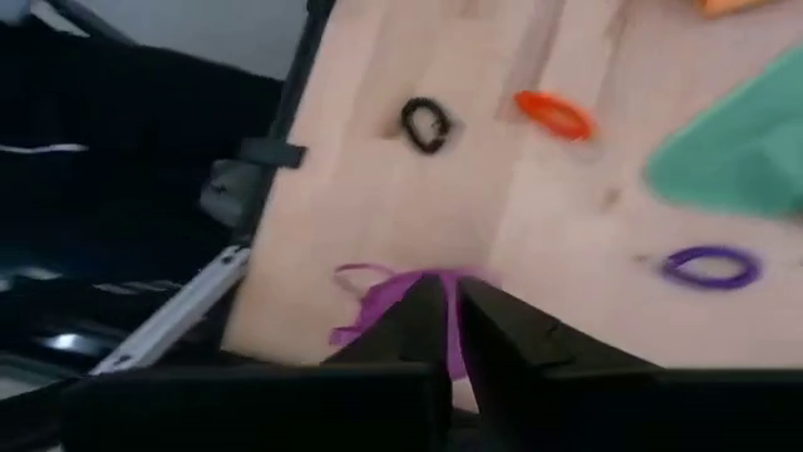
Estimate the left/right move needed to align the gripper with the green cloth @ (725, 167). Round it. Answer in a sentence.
The arm's lateral step to align the jaws with the green cloth is 22 centimetres to the right.
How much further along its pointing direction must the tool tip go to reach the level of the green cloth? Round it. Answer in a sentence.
The approach depth from the fingertips to the green cloth is about 20 centimetres.
